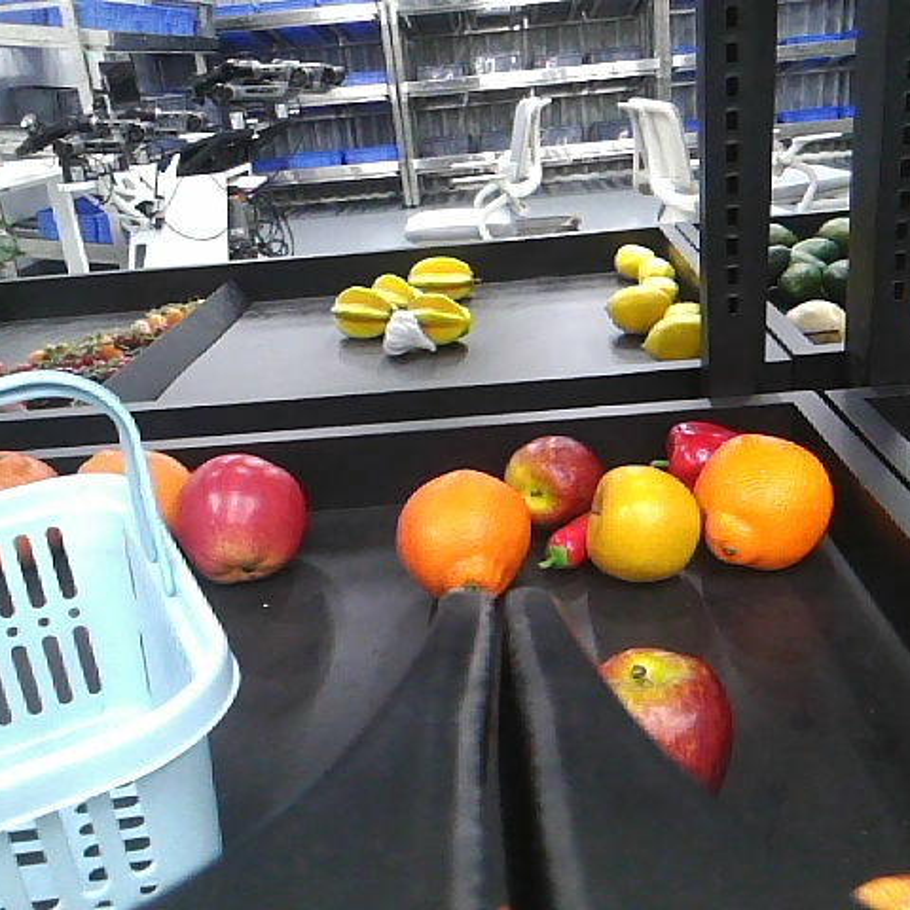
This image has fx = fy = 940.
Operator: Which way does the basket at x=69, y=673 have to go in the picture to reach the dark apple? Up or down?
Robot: up
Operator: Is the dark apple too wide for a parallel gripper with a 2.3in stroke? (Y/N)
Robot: Y
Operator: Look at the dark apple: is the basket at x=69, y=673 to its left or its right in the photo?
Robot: left
